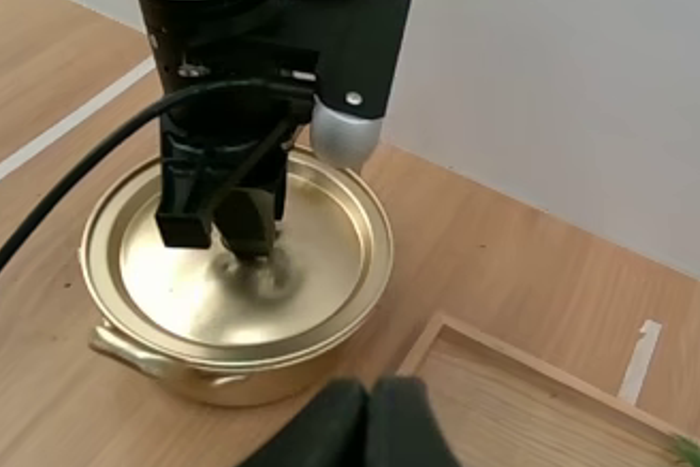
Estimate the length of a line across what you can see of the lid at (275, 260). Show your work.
True span ≈ 16.5 cm
Edge pixels: (85, 275), (391, 251)
Apparent span = √((391 - 85)² + (275 - 251)²) = 307 px
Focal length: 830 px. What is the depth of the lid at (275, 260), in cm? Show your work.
Distance = focal length × true span / apparent span = 830 × 16.5 / 307 = 44.6 cm
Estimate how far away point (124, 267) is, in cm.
44.7
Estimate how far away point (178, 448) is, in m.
0.449
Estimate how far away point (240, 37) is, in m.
0.342
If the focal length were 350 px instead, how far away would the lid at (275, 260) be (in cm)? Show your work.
Distance = focal length × true span / apparent span = 350 × 16.5 / 307 = 18.8 cm
